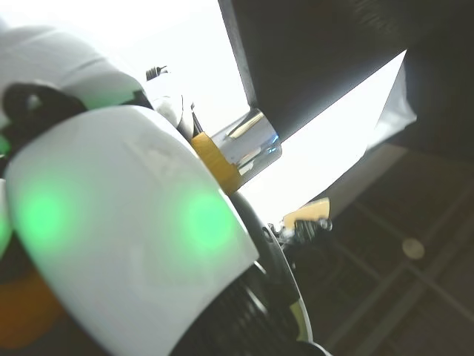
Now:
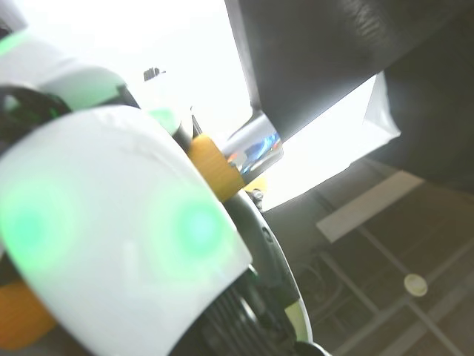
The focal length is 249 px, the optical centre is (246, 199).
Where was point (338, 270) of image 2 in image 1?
[338, 244]
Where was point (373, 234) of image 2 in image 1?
[368, 205]
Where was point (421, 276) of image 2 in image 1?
[417, 239]
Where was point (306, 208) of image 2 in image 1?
hidden
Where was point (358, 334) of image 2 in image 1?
[364, 301]
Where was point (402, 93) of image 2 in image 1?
[421, 77]
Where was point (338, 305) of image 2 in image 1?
[343, 277]
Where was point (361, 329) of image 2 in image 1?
[366, 297]
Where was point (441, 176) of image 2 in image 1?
[448, 151]
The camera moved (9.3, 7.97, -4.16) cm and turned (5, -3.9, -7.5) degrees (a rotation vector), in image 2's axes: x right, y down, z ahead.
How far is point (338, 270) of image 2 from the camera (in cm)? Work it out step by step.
Match in image 1: (338, 244)
Lens distortion: small
Without the rotation = (338, 244) rotated by (-5, 3.9, 7.5) degrees = (352, 282)
Parallax in x = 352 - 338 = 14 px
Pixels from centre = 352 - 246 = 106 px
Depth = (focal length · move right - pixels from centre · move ahead) / parallax = (249 · 9.3 - 106 · (-4.16)) / 14 = (2315.7 - (-440.96)) / 14 = 2756.66 / 14 = 196.9 cm
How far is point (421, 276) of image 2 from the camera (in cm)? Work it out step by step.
Match in image 1: (417, 239)
Lens distortion: too large to triangulate
Depth by eye ≈ 186.1 cm
